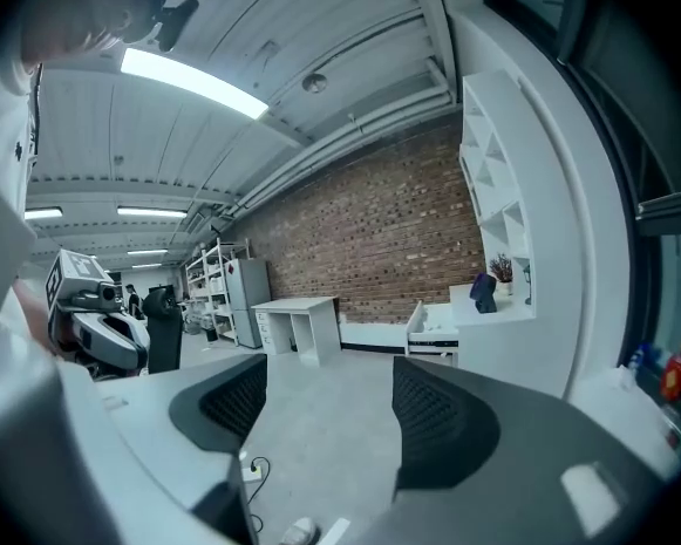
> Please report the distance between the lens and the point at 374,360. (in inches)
76.0
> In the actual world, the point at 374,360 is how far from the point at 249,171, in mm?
3413
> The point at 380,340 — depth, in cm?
211.9
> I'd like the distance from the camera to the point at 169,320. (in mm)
708
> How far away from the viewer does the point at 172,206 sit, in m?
2.684
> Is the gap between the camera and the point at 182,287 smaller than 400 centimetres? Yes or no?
No.
